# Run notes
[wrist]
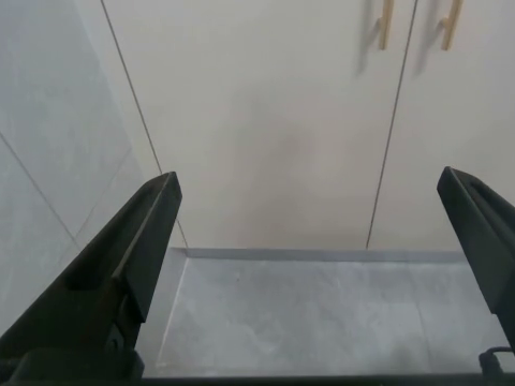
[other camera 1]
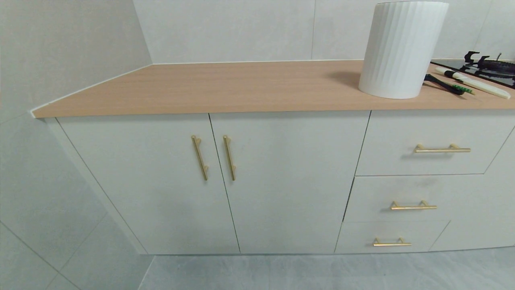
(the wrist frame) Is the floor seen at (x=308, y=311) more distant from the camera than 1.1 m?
No.
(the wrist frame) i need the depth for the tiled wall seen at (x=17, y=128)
0.360 m.
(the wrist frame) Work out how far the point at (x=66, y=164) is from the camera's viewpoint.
0.427 m.
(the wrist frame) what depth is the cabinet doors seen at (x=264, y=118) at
0.522 m.
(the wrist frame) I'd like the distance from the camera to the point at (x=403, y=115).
0.506 m.
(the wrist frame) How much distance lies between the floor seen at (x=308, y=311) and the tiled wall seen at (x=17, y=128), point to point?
0.593 m.
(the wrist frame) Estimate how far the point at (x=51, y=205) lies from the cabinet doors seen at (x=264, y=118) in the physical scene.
0.293 m.
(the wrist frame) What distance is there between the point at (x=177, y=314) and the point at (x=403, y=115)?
0.580 m.
